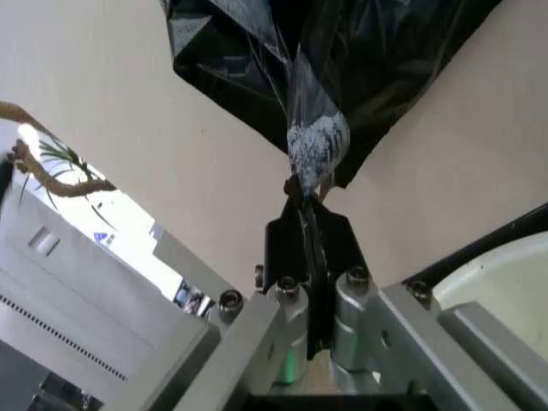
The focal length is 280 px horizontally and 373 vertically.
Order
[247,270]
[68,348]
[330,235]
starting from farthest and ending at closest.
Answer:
1. [68,348]
2. [247,270]
3. [330,235]

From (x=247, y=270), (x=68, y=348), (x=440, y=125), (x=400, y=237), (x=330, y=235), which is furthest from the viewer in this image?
(x=68, y=348)

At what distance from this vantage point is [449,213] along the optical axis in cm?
45.2

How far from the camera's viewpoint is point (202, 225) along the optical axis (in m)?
0.649

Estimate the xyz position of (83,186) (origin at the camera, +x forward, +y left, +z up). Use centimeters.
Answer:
(108.5, 74.6, 5.6)

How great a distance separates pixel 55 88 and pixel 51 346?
85.6 cm

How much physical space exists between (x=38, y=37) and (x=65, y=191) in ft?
2.275

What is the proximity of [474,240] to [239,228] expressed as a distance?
435 millimetres

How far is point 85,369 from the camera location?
1078mm

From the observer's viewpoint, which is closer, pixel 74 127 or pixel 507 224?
pixel 507 224

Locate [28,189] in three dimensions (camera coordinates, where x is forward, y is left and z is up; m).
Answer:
(1.108, 0.983, 0.047)

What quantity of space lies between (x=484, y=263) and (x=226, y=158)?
0.419 meters

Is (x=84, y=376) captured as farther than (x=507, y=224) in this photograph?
Yes

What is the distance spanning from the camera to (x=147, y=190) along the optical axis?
63.9cm

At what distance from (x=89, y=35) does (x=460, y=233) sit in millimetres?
672

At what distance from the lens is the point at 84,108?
55.9 cm

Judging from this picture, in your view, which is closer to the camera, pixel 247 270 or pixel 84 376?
pixel 247 270

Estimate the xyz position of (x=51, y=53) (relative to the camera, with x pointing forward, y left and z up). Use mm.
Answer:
(511, 410, 210)

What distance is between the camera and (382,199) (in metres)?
0.477

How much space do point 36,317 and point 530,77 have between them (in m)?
1.388

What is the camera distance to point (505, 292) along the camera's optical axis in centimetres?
20.2

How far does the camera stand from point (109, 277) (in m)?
1.174

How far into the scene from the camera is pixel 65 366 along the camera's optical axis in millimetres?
1095
